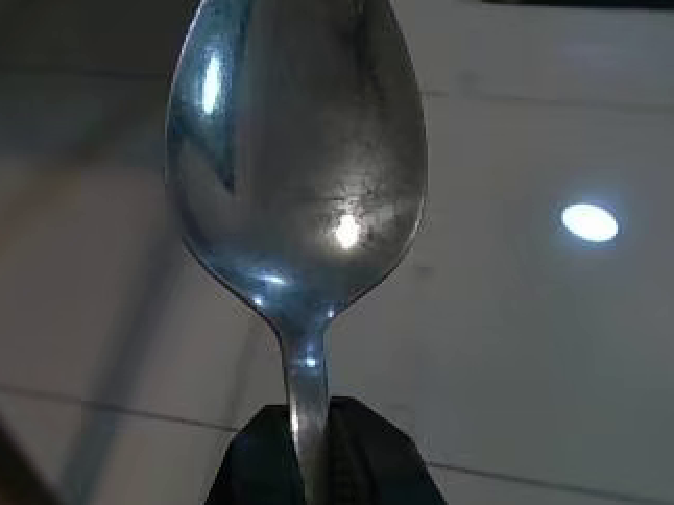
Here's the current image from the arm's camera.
Can you measure point (276, 140) to the metal spoon at pixel (299, 147) in centimeters? 0.3 cm.
Depth to the metal spoon at pixel (299, 147), please. Answer in centimeters. 12.4 cm.
Point (631, 197) from point (205, 61), distance in centimeters? 98.6 cm.
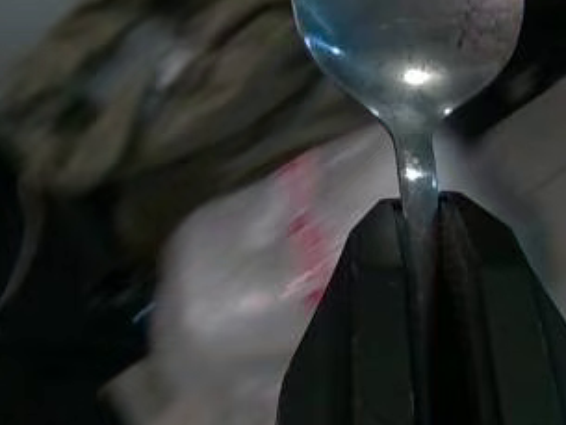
Can you measure point (238, 190) to point (527, 381) in centimeters? 97.0 cm.
Depth to point (171, 175), please. Answer in centimeters. 101.9 cm.
Point (45, 110) from point (195, 216), distance in centimeters? 24.2 cm.
